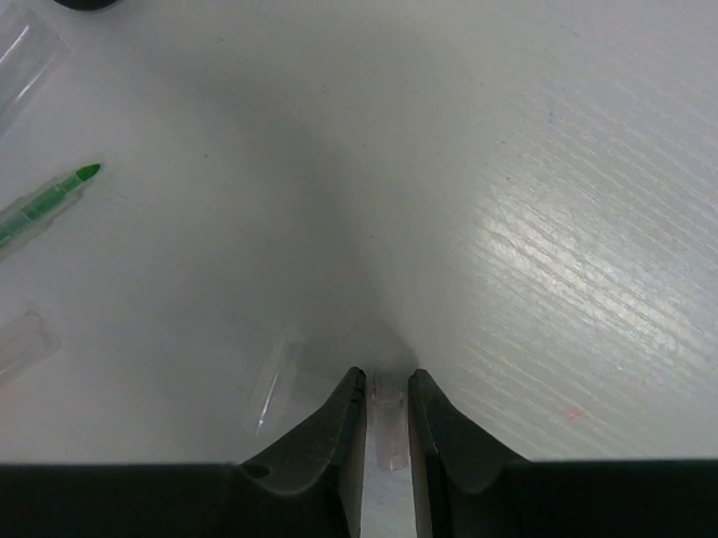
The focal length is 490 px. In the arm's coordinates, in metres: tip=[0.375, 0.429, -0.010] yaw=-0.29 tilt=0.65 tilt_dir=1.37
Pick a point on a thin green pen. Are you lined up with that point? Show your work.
Thin green pen: at (25, 217)
Spot straight below the gripper: (387, 377)
Offset right in the picture ≈ -0.108 m
Offset up in the picture ≈ 0.049 m
Picture right, in the arm's axes = (cos(yaw), sin(yaw)) = (cos(-0.29), sin(-0.29)) = (0.958, -0.286)
Picture up, in the arm's axes = (-sin(yaw), cos(yaw)) = (0.286, 0.958)
Move = offset right × picture right + offset up × picture up = -0.108 × (0.958, -0.286) + 0.049 × (0.286, 0.958) = (-0.089, 0.078) m
New position = tip + move = (0.375, 0.429) + (-0.089, 0.078) = (0.286, 0.507) m
Length of the move = √((-0.089)² + 0.078²) = 0.118 m
Lined up (within 0.02 m)? 0.118 ≥ 0.02, so no
